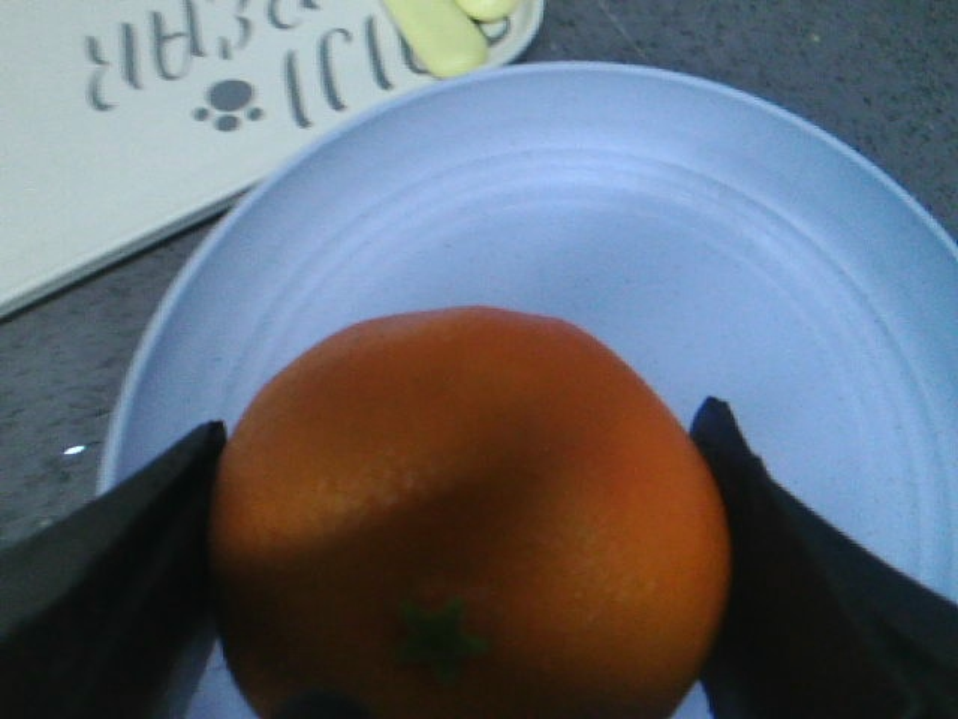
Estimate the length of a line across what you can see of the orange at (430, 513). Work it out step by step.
Real size ≈ 6.5 cm
Endpoints: (213, 513), (723, 513)
Apparent size = 723 − 213 = 510 px
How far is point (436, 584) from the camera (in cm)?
7.8
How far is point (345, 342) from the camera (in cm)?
9.9
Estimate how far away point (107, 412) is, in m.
0.20
